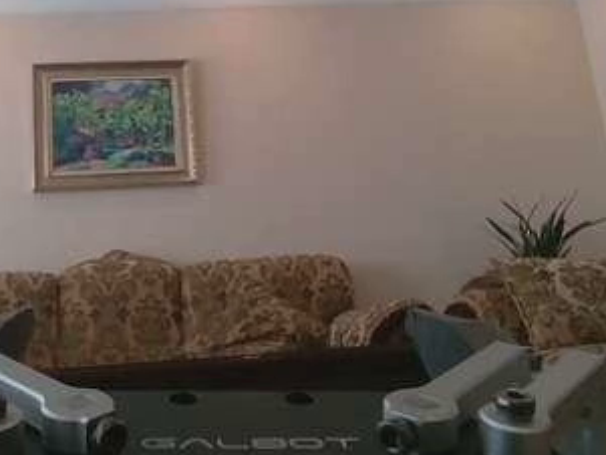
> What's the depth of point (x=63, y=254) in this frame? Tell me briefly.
Estimated at 11.2 feet.
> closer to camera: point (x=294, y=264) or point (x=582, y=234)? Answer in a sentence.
Point (x=294, y=264) is closest.
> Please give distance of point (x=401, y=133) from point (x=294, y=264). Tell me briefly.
Just about 3.1 feet.
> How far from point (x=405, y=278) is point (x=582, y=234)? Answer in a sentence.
My estimate is 3.0 feet.
